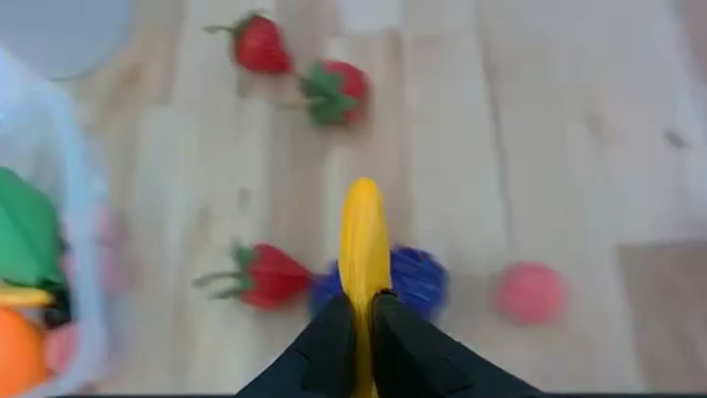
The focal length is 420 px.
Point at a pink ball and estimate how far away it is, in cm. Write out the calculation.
Location: (530, 297)
Endpoints: (531, 263), (531, 323)
Size in pixels = 323 − 263 = 60 px
Physical size ≈ 2.5 cm
Depth = focal length × physical size ÷ size in pixels = 420 × 2.5 ÷ 60 = 17.5 cm
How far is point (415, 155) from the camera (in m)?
0.23
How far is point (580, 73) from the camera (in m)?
0.21
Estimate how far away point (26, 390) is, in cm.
20.4
